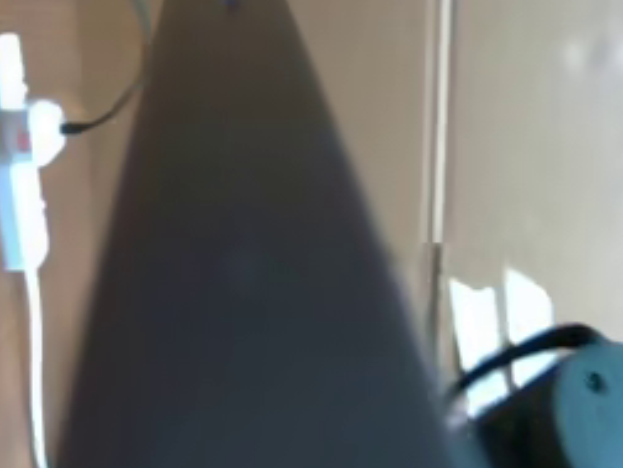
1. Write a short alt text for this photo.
A blurry close view of a dark tapering shape in front of a brown surface, with a white power strip on the left and part of a device at the lower right.
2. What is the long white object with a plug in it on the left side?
It looks like a power strip with a plug and cords attached.
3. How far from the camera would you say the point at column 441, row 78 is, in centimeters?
100.9 centimetres.
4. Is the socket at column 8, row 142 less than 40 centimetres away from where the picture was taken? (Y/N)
N.
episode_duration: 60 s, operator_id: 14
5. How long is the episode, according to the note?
60 seconds
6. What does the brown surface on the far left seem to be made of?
Wood, or something that looks like it
